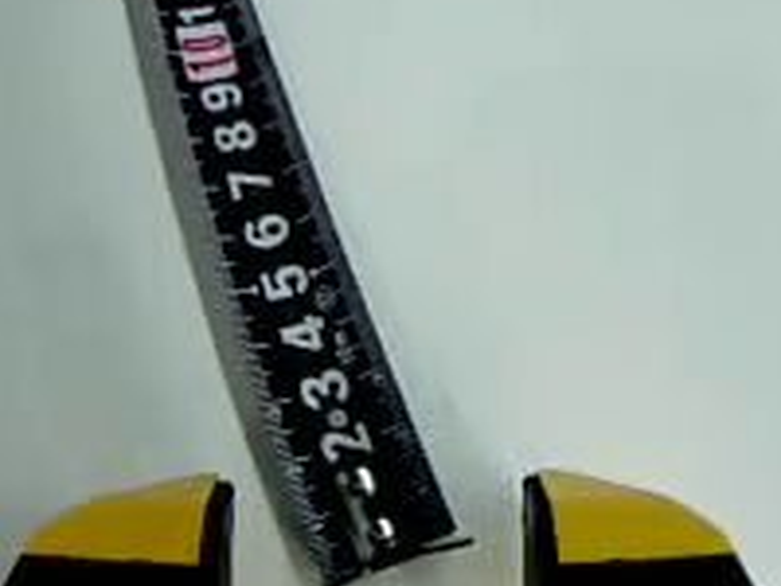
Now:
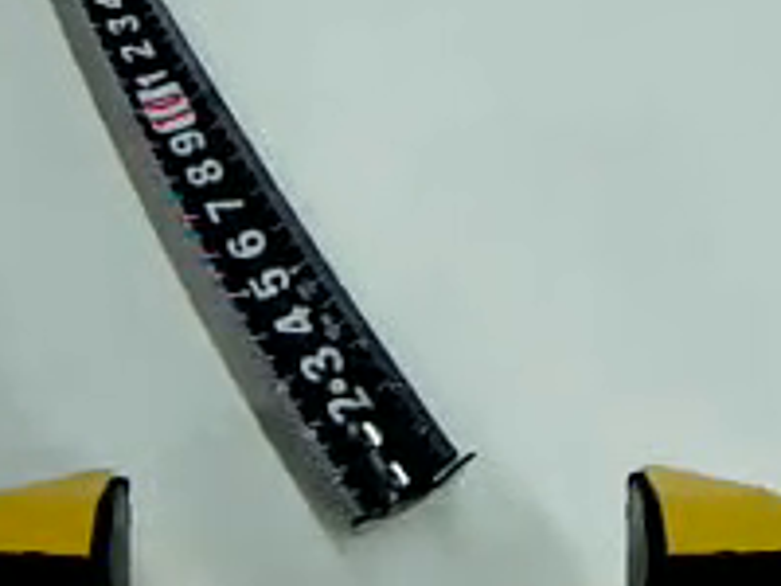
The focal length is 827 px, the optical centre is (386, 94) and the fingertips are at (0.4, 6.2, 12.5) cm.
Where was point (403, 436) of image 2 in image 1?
[399, 492]
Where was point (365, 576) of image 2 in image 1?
out of view
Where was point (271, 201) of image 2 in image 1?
[303, 184]
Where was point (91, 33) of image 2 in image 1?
out of view
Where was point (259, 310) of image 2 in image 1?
[266, 313]
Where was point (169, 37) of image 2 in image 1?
out of view
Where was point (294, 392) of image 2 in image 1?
[286, 420]
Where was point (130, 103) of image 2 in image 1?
[166, 39]
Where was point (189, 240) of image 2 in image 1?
[203, 213]
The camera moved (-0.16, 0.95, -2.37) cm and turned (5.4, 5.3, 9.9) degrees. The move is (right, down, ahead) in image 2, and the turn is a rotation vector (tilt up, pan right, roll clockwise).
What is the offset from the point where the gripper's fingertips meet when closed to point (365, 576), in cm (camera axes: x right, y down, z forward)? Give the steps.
In image 1: out of view, so can't triangulate
Depth by eye ≈ 14.1 cm
Right of the camera ≈ -0.4 cm
Down from the camera ≈ 9.3 cm
Offset = (right, down, depth) − fingertips = (-0.4, 9.3, 14.1) − (0.4, 6.2, 12.5) = (-0.8, 3.1, 1.6) cm
Between the fingers? no
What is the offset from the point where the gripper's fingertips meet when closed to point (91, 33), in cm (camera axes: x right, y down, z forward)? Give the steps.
In image 1: out of view, so can't triangulate
Depth by eye ≈ 20.1 cm
Right of the camera ≈ -7.5 cm
Down from the camera ≈ -1.6 cm
Offset = (right, down, depth) − fingertips = (-7.5, -1.6, 20.1) − (0.4, 6.2, 12.5) = (-7.9, -7.8, 7.6) cm
Between the fingers? no
